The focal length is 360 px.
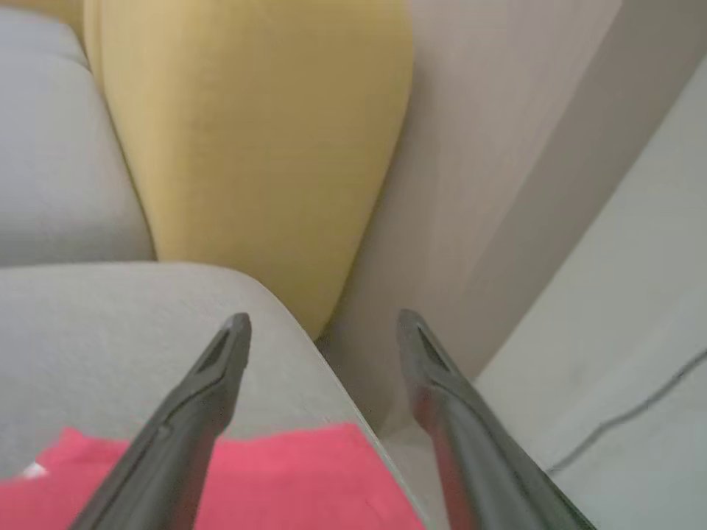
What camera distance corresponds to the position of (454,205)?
47.3cm

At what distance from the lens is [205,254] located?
1.532ft

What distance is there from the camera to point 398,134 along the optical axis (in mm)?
517

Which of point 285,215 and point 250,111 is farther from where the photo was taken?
point 285,215

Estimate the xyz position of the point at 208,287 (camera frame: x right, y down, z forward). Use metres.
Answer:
(-0.139, 0.021, 0.335)

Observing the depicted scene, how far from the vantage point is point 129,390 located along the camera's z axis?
209mm

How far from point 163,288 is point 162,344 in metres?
0.076

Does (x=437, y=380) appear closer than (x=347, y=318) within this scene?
Yes

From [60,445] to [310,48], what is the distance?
408 mm

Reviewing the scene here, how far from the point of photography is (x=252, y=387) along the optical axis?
0.829ft

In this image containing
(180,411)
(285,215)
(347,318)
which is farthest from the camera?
(347,318)

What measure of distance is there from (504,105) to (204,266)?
0.363 m

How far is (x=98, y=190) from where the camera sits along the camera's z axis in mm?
458

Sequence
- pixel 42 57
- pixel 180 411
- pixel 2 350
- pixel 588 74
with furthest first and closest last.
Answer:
pixel 42 57 → pixel 588 74 → pixel 2 350 → pixel 180 411

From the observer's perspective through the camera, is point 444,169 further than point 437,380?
Yes

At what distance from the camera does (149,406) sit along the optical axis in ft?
0.673

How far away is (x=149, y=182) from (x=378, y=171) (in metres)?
0.318

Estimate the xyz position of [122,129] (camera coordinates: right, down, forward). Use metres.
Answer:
(-0.402, -0.237, 0.611)

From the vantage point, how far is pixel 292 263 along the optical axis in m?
0.555

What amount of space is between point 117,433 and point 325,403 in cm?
14.1

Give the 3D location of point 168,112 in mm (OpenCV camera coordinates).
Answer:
(-207, -171, 399)

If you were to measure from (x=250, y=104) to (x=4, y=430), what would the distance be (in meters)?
0.353

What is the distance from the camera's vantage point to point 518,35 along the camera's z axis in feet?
1.321
